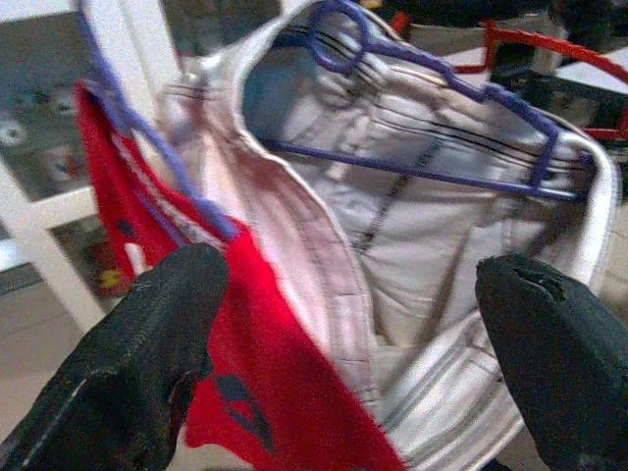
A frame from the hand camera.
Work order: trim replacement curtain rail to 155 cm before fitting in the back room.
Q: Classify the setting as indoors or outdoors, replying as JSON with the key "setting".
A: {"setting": "indoors"}
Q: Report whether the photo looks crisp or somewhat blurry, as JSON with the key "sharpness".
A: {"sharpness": "somewhat blurry"}
Q: Which sits closer to the camera, point (446,191) or point (95,395), in this frame? Reply in plain English.
A: In the comparison between point (446,191) and point (95,395), the closer to the camera is point (95,395).
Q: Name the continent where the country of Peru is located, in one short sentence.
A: Peru is located in South America.
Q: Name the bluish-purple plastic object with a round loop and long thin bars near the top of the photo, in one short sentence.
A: It is a plastic clothes hanger.
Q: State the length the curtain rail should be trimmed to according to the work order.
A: 155 cm
Q: Please identify which of the spot near (442,245) and point (242,413) is nearest the camera. Reply in plain English.
A: Of the spot near (442,245) and point (242,413), the one in front from the camera's view is point (242,413).
